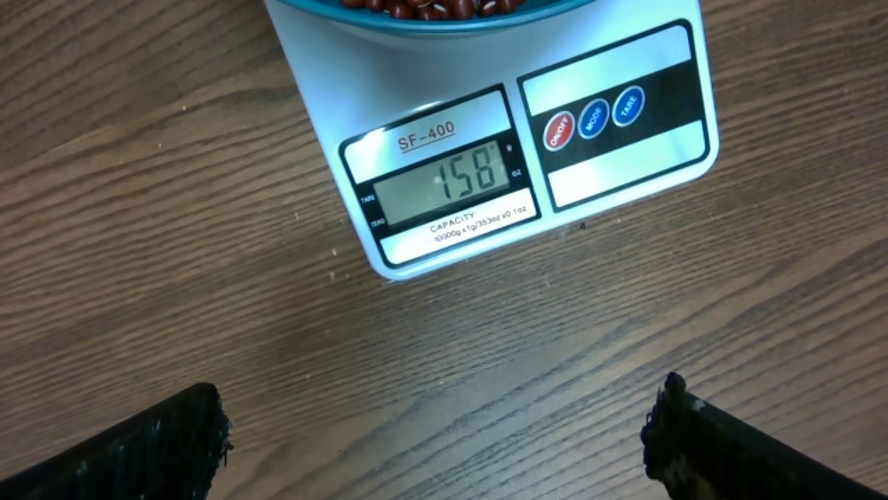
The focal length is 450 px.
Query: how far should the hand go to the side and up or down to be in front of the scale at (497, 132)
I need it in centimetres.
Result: 2.1 centimeters to the right, 3.6 centimeters up.
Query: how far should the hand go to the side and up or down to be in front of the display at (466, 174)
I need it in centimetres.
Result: 0.9 centimeters to the right, 2.0 centimeters up.
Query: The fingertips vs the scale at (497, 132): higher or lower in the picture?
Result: Lower.
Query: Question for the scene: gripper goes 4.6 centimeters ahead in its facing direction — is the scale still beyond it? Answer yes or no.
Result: Yes.
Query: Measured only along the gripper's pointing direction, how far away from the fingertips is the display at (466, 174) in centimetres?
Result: 10.5 centimeters.
